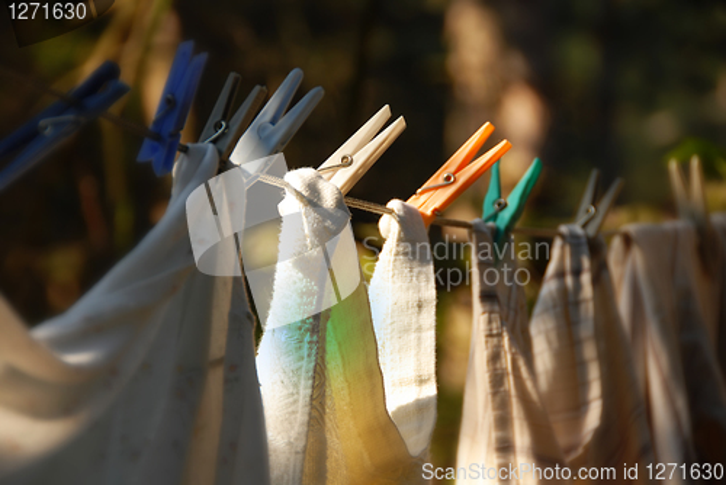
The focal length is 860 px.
The blue clothespin near column 173, row 109 — real length?
[a] 0.123 m
[b] 0.219 m
[c] 0.039 m
[d] 0.070 m
d
The blue clothespin near column 173, row 109 — depth?
[a] 0.437 m
[b] 0.235 m
a
In this picture, how far from the camera is the teal clothespin near column 511, row 204?
[a] 1.244 m
[b] 0.593 m
b
